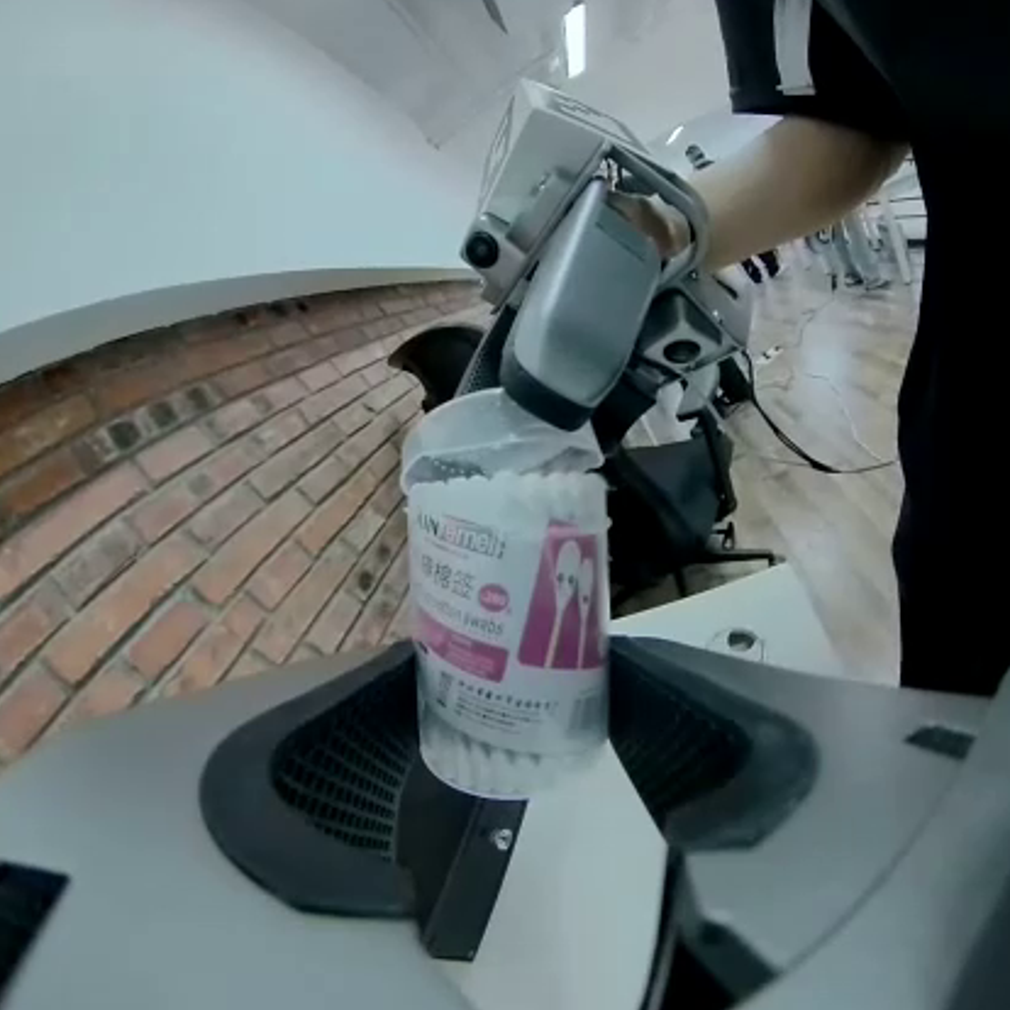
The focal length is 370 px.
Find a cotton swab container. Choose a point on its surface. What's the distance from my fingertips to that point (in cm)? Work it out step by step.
Where the fingertips would meet: at (529, 632), depth: about 11.0 cm
Cotton swab container: at (508, 515), depth: about 7.3 cm
Ahead = object depth - fingertip depth = 7.3 - 11.0 = -3.7 cm
Right of the fingertips: about -0.7 cm
Down from the fingertips: about -4.3 cm
Straight-line distance = sqrt(ahead^2 + right^2 + down^2) = sqrt((-3.7)^2 + (-0.7)^2 + (-4.3)^2) = 5.7 cm
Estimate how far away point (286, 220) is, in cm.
59.0
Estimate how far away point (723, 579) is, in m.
1.14
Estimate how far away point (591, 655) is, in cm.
7.9
